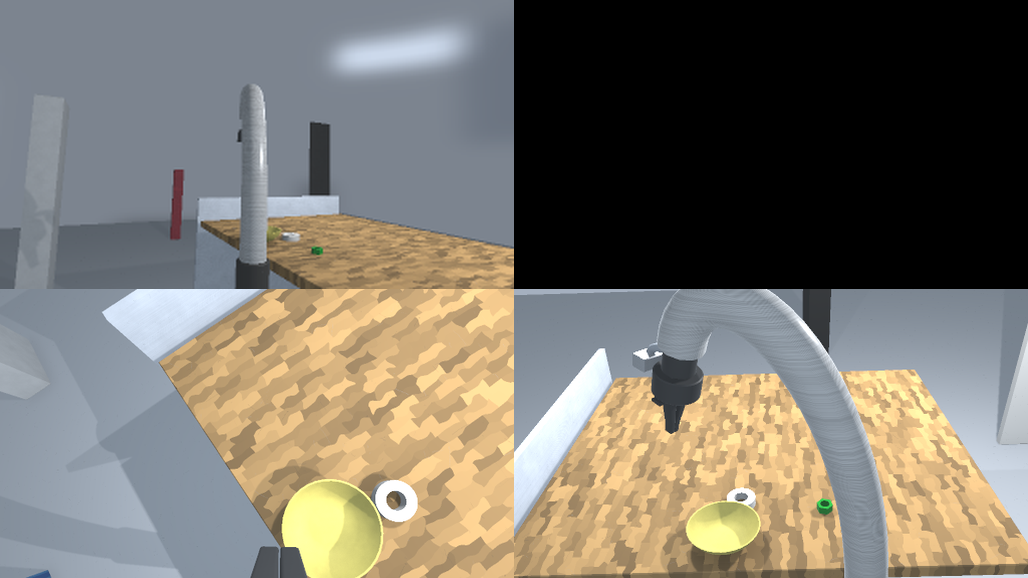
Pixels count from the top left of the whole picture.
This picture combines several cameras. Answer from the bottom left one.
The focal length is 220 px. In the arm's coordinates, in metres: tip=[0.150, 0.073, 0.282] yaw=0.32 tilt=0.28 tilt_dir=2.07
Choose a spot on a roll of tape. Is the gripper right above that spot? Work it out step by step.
Roll of tape: pixel (405, 499)
Spot straight below the gripper: (288, 506)
Offset right in the image ~ 0.191 m
Offset up in the image ~ 0.015 m
Image right, in the arm's axes = (cos(yaw), sin(yaw)) = (cos(0.32), sin(0.32)) = (0.949, 0.315)
Image up, in the arm's axes = (-sin(yaw), cos(yaw)) = (-0.315, 0.949)
Move = offset right * image right + offset up * image up = 0.191 * (0.949, 0.315) + 0.015 * (-0.315, 0.949) = (0.177, 0.074) m
Target = tip + move = (0.150, 0.073) + (0.177, 0.074) = (0.327, 0.147) m
Distance to move = sqrt(0.177**2 + 0.074**2) = 0.192 m
Lined up (within 0.02 m)? 0.192 >= 0.02, so no
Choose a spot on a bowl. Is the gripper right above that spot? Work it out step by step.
Bowl: pixel (333, 531)
Spot straight below the gripper: (288, 506)
Offset right in the image ~ 0.076 m
Offset up in the image ~ -0.041 m
Image right, in the arm's axes = (cos(yaw), sin(yaw)) = (cos(0.32), sin(0.32)) = (0.949, 0.315)
Image up, in the arm's axes = (-sin(yaw), cos(yaw)) = (-0.315, 0.949)
Move = offset right * image right + offset up * image up = 0.076 * (0.949, 0.315) + (-0.041) * (-0.315, 0.949) = (0.085, -0.015) m
Target = tip + move = (0.150, 0.073) + (0.085, -0.015) = (0.235, 0.058) m
Distance to move = sqrt(0.085**2 + (-0.015)**2) = 0.086 m
Lined up (within 0.02 m)? 0.086 >= 0.02, so no
